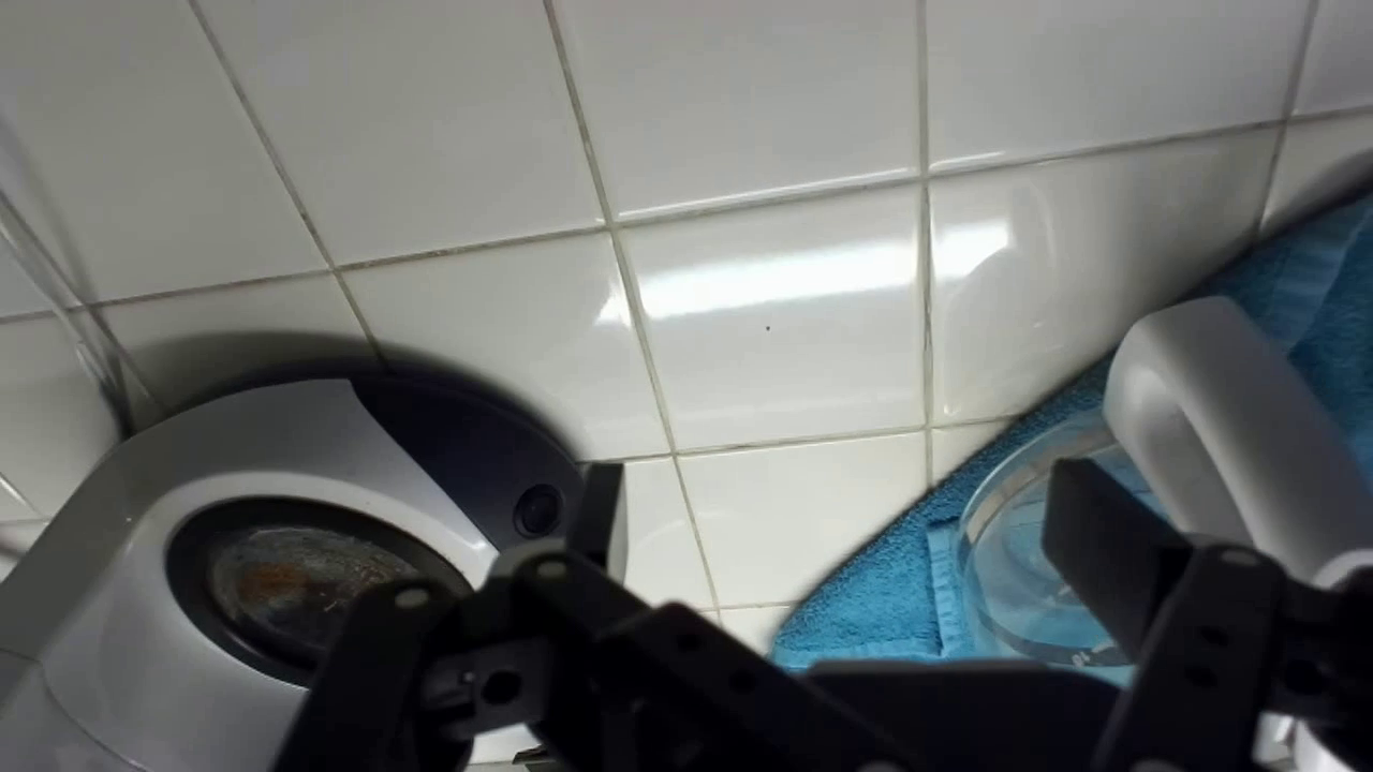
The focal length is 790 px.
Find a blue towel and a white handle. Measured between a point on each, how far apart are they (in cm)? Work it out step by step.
Blue towel: at (880, 612), depth ≈ 39.3 cm
White handle: at (1218, 419), depth ≈ 22.1 cm
Gap in the image plane ≈ 11.6 cm
Depth gap = 39.3 - 22.1 = 17.2 cm
Distance = √(gap in the image plane² + depth gap²) = √(11.6² + 17.2²) = 20.7 cm
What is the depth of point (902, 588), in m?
0.380
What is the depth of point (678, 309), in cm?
30.7
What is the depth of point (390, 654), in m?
0.096
